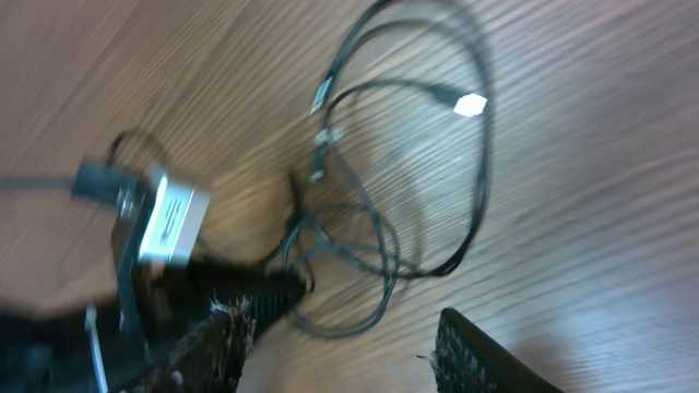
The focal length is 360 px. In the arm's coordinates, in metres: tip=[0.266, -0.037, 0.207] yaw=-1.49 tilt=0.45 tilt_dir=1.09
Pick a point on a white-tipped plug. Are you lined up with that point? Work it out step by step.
White-tipped plug: at (472, 103)
Spot straight below the gripper: (448, 189)
Offset right in the image ≈ 0.015 m
Offset up in the image ≈ 0.069 m
Image right, in the arm's axes = (cos(yaw), sin(yaw)) = (cos(-1.49), sin(-1.49)) = (0.081, -0.997)
Image up, in the arm's axes = (-sin(yaw), cos(yaw)) = (0.997, 0.081)
Move = offset right × image right + offset up × image up = 0.015 × (0.081, -0.997) + 0.069 × (0.997, 0.081) = (0.070, -0.009) m
Target = tip + move = (0.266, -0.037) + (0.070, -0.009) = (0.336, -0.046) m
Length of the move = √(0.070² + (-0.009)²) = 0.071 m
Lined up (within 0.02 m)? 0.071 ≥ 0.02, so no
